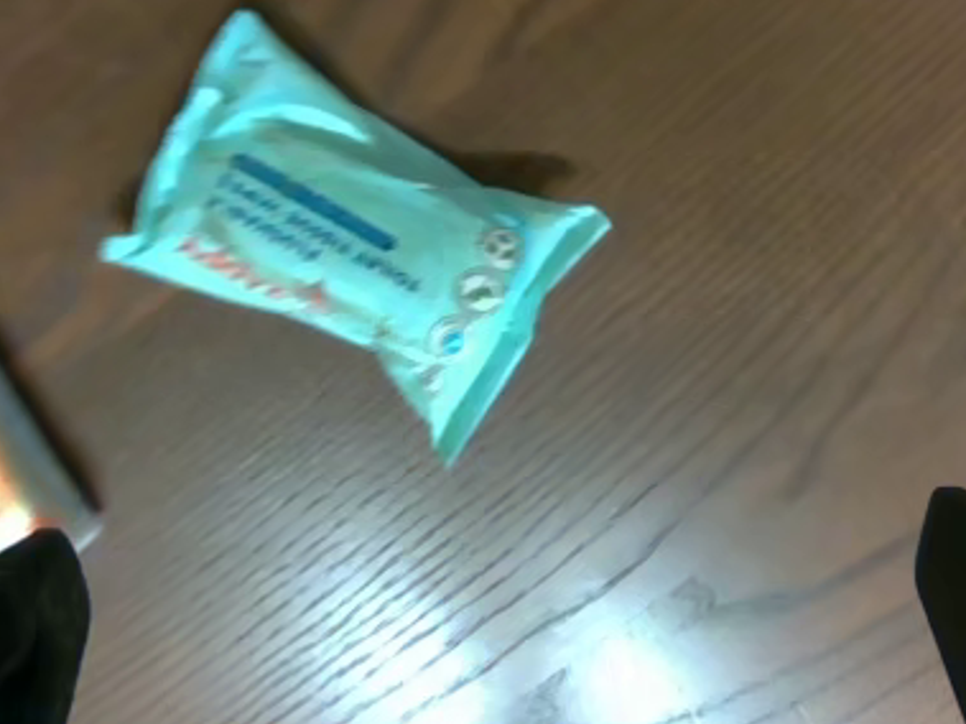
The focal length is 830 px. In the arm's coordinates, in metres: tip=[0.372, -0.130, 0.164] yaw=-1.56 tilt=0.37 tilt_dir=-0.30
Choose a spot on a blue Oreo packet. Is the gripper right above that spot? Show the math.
Blue Oreo packet: at (312, 220)
Where the gripper would land: (422, 365)
Error right in the image: about -0.031 m
Error up in the image: about 0.040 m
Image right, in the arm's axes = (cos(yaw), sin(yaw)) = (cos(-1.56), sin(-1.56)) = (0.011, -1.000)
Image up, in the arm's axes = (-sin(yaw), cos(yaw)) = (1.000, 0.011)
Move = error right * image right + error up * image up = -0.031 * (0.011, -1.000) + 0.040 * (1.000, 0.011) = (0.040, 0.031) m
Target = tip + move = (0.372, -0.130) + (0.040, 0.031) = (0.412, -0.099) m
Distance to move = sqrt(0.040^2 + 0.031^2) = 0.051 m
Lined up (within 0.02 m)? 0.051 >= 0.02, so no
